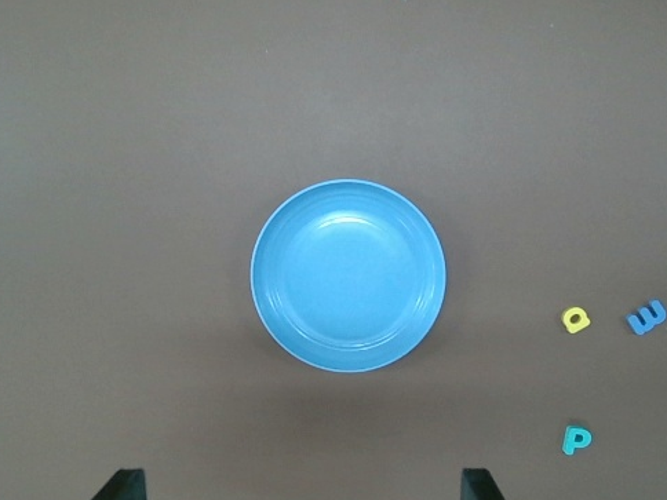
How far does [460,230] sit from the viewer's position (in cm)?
55.6

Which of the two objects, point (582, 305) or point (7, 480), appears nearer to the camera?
point (582, 305)

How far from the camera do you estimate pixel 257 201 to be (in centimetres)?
56.5

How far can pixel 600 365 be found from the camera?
0.558m

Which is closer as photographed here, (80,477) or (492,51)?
(492,51)

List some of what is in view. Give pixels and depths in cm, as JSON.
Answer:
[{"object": "blue plate", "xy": [349, 276], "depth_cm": 56.0}]

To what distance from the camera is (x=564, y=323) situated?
55.5 cm

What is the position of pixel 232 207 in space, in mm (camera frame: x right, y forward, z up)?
(-106, 567, 44)

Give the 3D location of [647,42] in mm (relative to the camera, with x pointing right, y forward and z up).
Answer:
(311, 533, 206)

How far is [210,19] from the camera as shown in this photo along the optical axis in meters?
0.554

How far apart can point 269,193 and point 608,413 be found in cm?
43.3

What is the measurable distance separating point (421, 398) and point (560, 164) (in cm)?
28.5

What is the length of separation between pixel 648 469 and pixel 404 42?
0.525 metres

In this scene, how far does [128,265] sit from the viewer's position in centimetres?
57.7

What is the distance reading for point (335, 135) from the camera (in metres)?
0.556

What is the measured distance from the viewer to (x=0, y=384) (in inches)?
23.40

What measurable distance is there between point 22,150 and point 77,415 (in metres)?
0.295

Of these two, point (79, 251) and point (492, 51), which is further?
point (79, 251)
